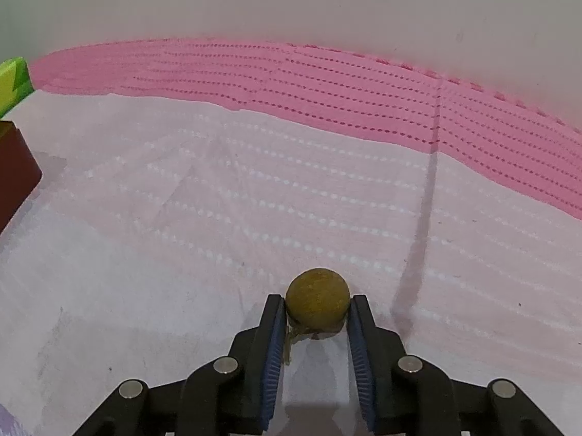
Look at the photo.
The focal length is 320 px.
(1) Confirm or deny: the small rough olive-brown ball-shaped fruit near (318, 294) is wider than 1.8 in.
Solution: no
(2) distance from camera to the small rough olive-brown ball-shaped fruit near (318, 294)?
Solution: 4.4 in
